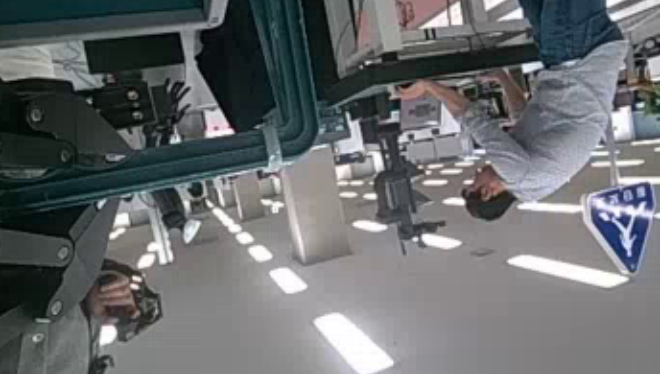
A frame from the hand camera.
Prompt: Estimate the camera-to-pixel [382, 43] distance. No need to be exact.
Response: 1.9 metres.

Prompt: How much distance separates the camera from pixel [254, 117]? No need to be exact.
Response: 3.0 metres.

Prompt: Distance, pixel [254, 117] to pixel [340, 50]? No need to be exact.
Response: 1.0 metres.

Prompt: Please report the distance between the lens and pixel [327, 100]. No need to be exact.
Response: 2.4 metres.

